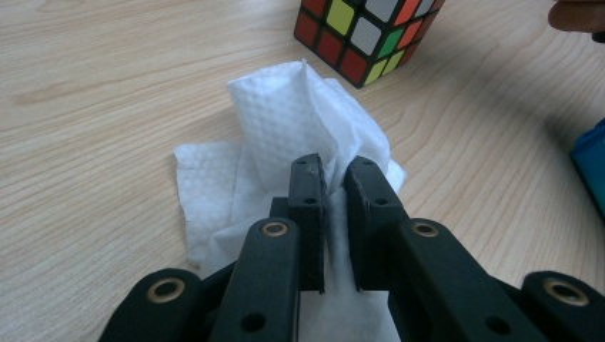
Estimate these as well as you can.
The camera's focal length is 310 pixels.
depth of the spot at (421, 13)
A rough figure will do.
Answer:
~159 mm.
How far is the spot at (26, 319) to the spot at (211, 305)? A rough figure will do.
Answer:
~60 mm.
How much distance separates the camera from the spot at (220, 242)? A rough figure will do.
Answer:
~91 mm.
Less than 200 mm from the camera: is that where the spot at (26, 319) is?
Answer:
Yes.
